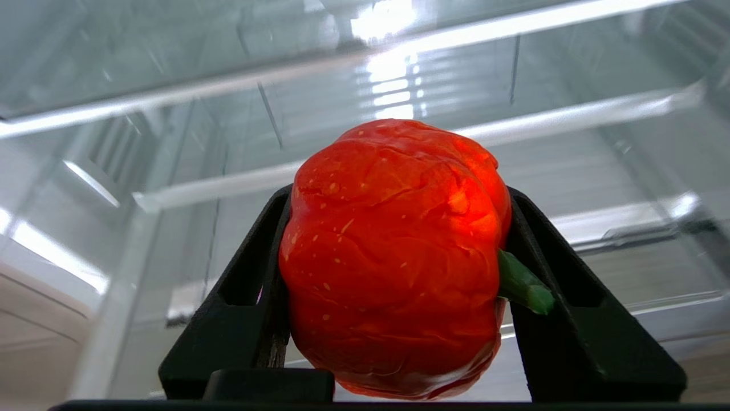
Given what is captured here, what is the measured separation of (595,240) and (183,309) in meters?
0.38

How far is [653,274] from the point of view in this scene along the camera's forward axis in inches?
12.14

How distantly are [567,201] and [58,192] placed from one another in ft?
1.26

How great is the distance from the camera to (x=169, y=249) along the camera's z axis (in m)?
0.32

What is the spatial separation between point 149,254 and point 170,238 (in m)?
0.03

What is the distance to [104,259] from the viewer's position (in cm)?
30.3

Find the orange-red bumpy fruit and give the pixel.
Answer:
[393,257]

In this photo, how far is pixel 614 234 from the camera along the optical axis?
1.065 feet

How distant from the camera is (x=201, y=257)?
32.0 cm

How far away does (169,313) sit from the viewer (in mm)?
339

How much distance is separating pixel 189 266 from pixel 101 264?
0.220 feet

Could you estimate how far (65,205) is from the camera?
0.26 meters

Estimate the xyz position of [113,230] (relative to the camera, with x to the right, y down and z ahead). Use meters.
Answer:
(-0.205, 0.019, 0.295)

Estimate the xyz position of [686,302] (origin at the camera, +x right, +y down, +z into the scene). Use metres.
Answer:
(0.261, 0.078, 0.296)

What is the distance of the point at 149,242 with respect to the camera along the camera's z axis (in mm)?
311
